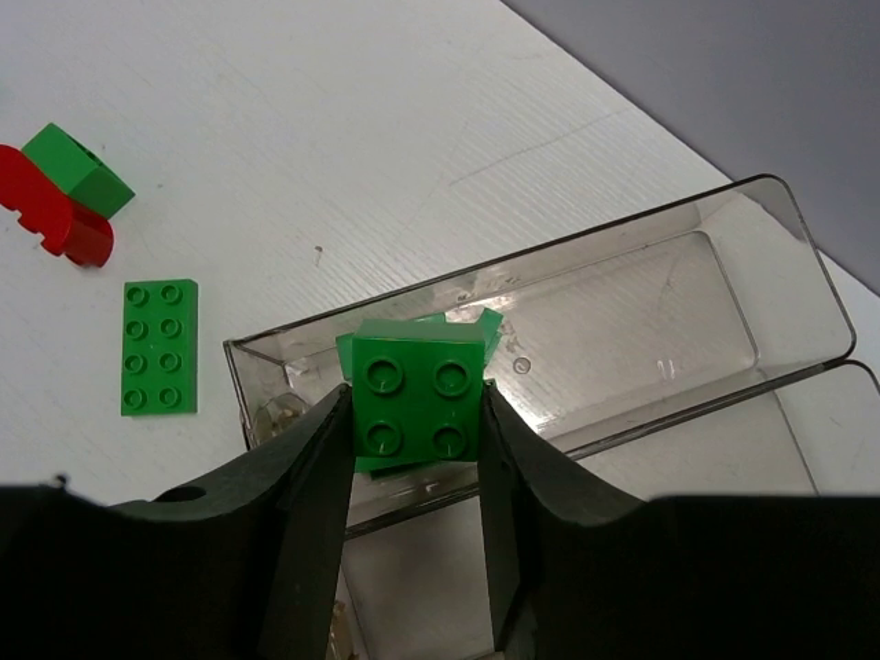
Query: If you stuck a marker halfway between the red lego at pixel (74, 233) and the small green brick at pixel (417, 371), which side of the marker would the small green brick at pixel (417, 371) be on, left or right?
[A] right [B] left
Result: A
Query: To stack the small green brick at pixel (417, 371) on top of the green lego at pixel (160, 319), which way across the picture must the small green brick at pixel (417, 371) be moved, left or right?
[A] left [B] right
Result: A
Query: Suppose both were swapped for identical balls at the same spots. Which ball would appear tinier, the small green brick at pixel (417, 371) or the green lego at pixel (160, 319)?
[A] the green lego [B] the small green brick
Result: A
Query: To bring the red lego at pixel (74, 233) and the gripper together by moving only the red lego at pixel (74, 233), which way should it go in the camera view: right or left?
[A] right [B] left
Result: A
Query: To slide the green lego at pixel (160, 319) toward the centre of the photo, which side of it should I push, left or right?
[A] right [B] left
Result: B
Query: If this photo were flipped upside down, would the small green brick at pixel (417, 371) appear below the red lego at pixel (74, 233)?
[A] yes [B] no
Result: B
